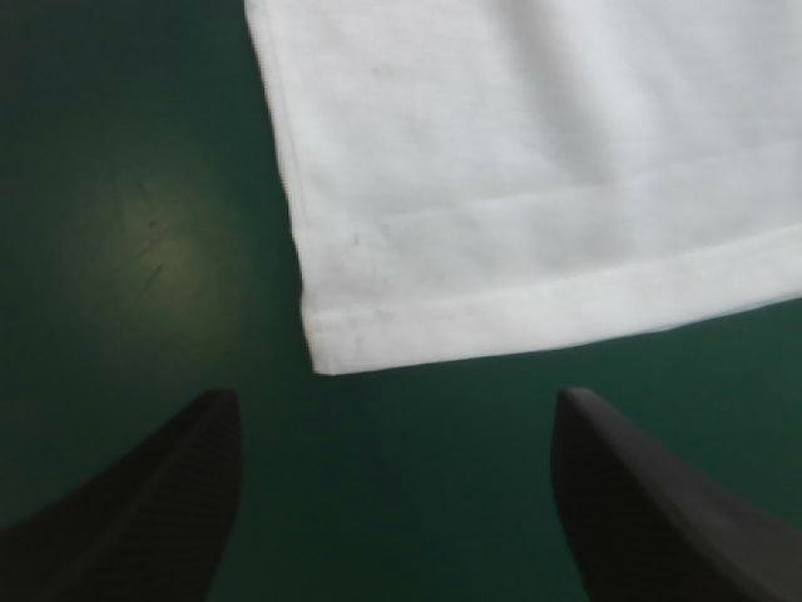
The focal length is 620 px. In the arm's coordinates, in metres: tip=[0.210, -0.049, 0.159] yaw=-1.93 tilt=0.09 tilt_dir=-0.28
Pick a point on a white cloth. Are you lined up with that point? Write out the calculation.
White cloth: at (516, 174)
Going straight down, the gripper lands at: (400, 303)
Error right in the image: about 0.035 m
Error up in the image: about 0.040 m
Image right, in the arm's axes = (cos(yaw), sin(yaw)) = (cos(-1.93), sin(-1.93)) = (-0.352, -0.936)
Image up, in the arm's axes = (-sin(yaw), cos(yaw)) = (0.936, -0.352)
Move = error right * image right + error up * image up = 0.035 * (-0.352, -0.936) + 0.040 * (0.936, -0.352) = (0.025, -0.047) m
Target = tip + move = (0.210, -0.049) + (0.025, -0.047) = (0.235, -0.096) m
Distance to move = sqrt(0.025^2 + (-0.047)^2) = 0.053 m
Lined up (within 0.02 m)? 0.053 >= 0.02, so no
